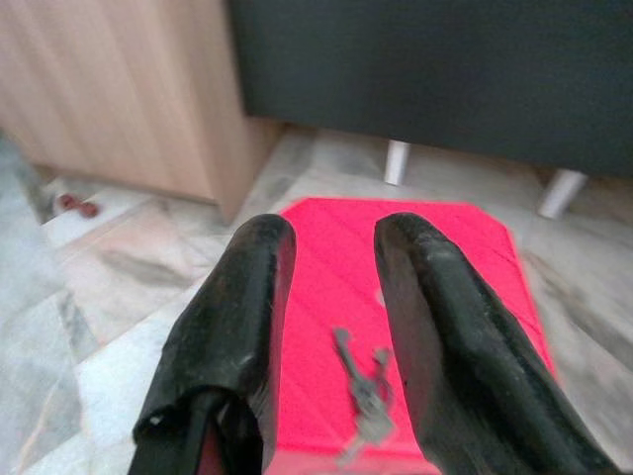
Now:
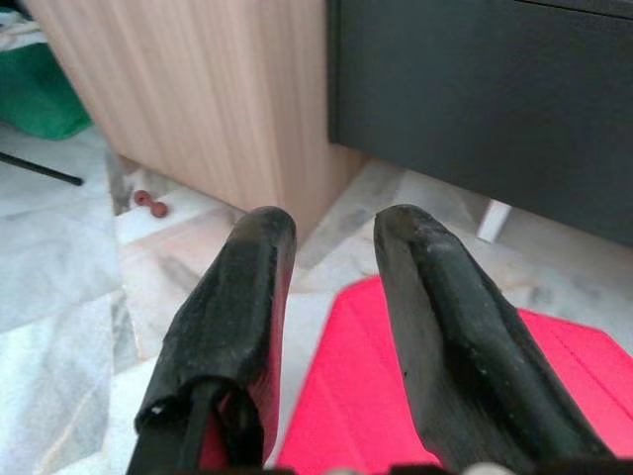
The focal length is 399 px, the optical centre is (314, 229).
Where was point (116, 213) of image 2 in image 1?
[41, 222]
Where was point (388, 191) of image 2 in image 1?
[305, 158]
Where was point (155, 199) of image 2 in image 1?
[82, 201]
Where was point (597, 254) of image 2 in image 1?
[482, 180]
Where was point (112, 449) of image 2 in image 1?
[92, 427]
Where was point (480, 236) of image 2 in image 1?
[387, 181]
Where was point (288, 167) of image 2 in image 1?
[212, 139]
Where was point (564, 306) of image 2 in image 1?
hidden
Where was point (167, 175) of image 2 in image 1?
[91, 174]
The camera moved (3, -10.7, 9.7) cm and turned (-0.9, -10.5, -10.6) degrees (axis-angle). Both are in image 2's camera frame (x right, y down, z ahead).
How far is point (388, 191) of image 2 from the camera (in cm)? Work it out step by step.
Match in image 1: (305, 158)
Lens distortion: small
Corrected for the turn = (305, 158) rotated by (0.9, 10.5, 10.6) degrees = (393, 157)
Parallax in y = 157 - 191 = -34 px
Pixels from centre = 157 - 229 = -72 px
Depth = (focal length × move down - pixels from centre × move ahead) / parallax = (399 × (-10.7) - (-72) × 9.7) / (-34) = (-4269.3 - (-698.4)) / (-34) = -3570.9 / (-34) = 105.0 cm
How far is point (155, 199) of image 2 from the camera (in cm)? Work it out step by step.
Match in image 1: (82, 201)
Lens distortion: small
Corrected for the turn = (82, 201) rotated by (0.9, 10.5, 10.6) degrees = (179, 165)
Parallax in y = 165 - 199 = -34 px
Pixels from centre = 165 - 229 = -64 px
Depth = (focal length × move down - pixels from centre × move ahead) / parallax = (399 × (-10.7) - (-64) × 9.7) / (-34) = (-4269.3 - (-620.8)) / (-34) = -3648.5 / (-34) = 107.3 cm
